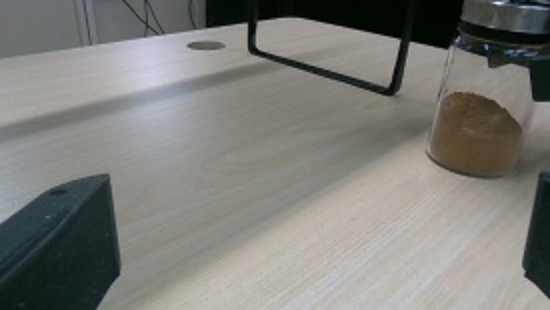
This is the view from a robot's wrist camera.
Let me know the depth of the jar at (489, 87). Answer in a sentence.
=> In camera coordinates, the jar at (489, 87) has a depth of 256 millimeters.
closer to camera: the surface at (131, 303) or the surface at (365, 173)? Answer in a sentence.
=> In the depth comparison of the surface at (131, 303) and the surface at (365, 173), the closer one is the surface at (131, 303).
The surface at (333, 5) vs the surface at (337, 55), which is nearer the lens? Answer in a sentence.
=> Comparing the surface at (333, 5) with the surface at (337, 55), the nearer to the camera is the surface at (337, 55).
Is the surface at (545, 159) or is the surface at (517, 231) the farther one from the camera? Answer in a sentence.
=> Comparing how far the surface at (545, 159) and the surface at (517, 231) are from the camera, the farther is the surface at (545, 159).
Give me the depth of the surface at (1, 155). Answer in a sentence.
=> The estimated depth of the surface at (1, 155) from the camera is 286 millimeters.
Estimate how far the surface at (131, 303) lies from the jar at (489, 87) in the physical scene. Answer in a sentence.
=> The jar at (489, 87) and the surface at (131, 303) sit about 226 millimeters from each other.
